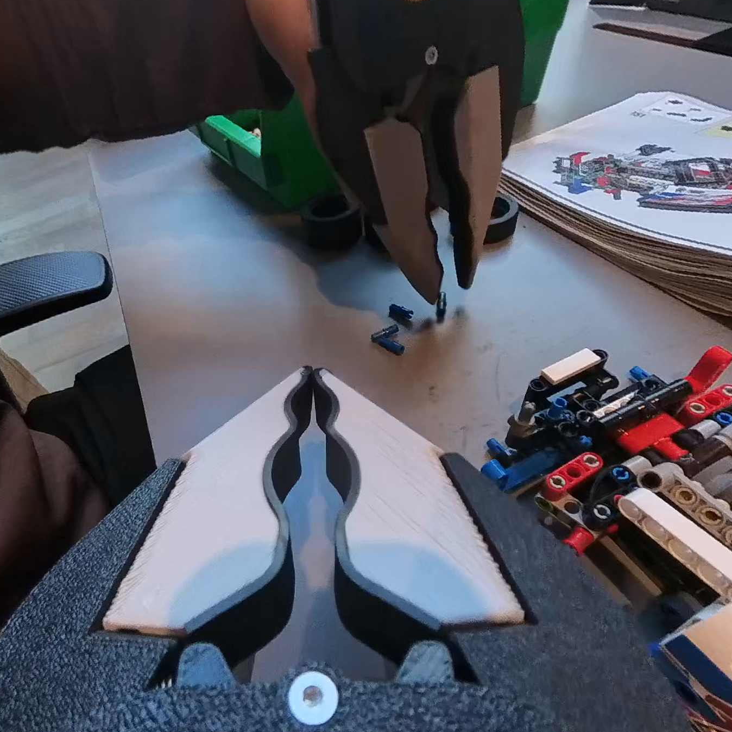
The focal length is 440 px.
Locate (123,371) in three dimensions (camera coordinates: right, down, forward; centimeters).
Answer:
(-20.8, 0.7, 35.4)

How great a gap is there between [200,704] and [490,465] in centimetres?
14.4

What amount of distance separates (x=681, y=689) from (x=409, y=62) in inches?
9.03

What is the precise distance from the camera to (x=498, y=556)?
74mm

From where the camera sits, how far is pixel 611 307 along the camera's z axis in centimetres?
26.2

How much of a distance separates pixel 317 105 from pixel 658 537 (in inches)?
7.74

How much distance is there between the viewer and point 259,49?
239mm

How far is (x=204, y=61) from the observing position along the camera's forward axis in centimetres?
23.9

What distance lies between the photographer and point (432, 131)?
233 mm

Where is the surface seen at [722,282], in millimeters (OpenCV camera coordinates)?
(170, -37, 239)

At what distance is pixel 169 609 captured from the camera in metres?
0.06

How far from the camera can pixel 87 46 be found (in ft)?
0.75

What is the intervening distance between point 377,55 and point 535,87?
32.5cm

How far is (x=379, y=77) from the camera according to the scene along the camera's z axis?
0.19m

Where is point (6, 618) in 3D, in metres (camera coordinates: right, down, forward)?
(-0.164, 0.116, 0.170)

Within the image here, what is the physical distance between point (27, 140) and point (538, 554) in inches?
13.53

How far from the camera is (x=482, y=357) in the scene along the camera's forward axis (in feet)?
0.80
